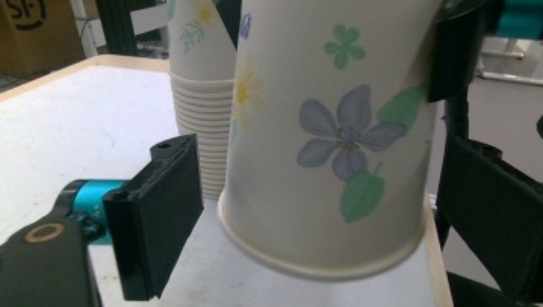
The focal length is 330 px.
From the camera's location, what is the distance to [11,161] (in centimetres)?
32.8

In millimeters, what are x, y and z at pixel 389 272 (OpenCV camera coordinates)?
(80, 81, 218)

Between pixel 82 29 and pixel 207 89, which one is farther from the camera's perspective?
pixel 82 29

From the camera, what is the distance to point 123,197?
0.227 feet

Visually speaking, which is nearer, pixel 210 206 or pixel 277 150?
pixel 277 150

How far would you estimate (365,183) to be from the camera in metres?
0.10

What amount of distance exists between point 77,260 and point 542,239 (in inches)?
3.38

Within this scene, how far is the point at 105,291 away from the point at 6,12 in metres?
2.42

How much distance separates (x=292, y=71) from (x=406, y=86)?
1.25 inches

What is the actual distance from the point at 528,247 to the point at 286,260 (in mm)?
64

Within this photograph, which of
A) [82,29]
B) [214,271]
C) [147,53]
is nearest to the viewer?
[214,271]

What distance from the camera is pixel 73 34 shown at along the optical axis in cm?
231.1

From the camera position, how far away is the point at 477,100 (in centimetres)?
196.9

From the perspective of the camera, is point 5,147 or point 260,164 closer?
point 260,164

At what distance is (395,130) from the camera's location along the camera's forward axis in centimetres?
9.2

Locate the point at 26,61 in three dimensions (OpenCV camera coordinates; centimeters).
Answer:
(-151.9, -57.4, 211.3)

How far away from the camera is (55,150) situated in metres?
0.34

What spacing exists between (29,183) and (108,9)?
115.6cm

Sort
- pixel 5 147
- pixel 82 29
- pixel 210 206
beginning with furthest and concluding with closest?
pixel 82 29
pixel 5 147
pixel 210 206

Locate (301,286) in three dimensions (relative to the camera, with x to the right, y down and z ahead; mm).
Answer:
(20, 85, 209)

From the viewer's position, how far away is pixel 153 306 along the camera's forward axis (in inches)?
7.83

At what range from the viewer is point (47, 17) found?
2144mm

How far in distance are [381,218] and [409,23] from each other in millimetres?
57
